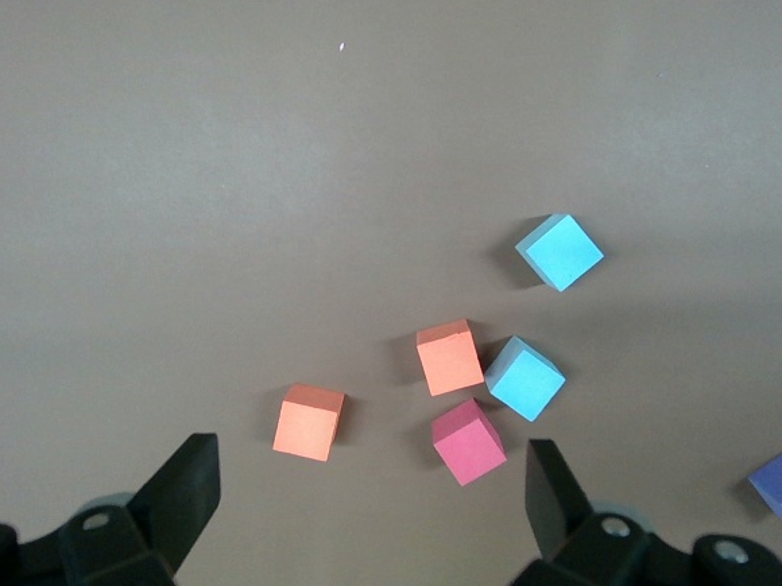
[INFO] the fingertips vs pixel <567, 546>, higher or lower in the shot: Higher.
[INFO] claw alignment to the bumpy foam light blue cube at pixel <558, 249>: 0.17m right; 0.05m up.
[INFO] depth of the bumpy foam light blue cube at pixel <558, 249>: 0.55m.
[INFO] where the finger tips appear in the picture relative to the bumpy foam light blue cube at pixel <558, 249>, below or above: Below.
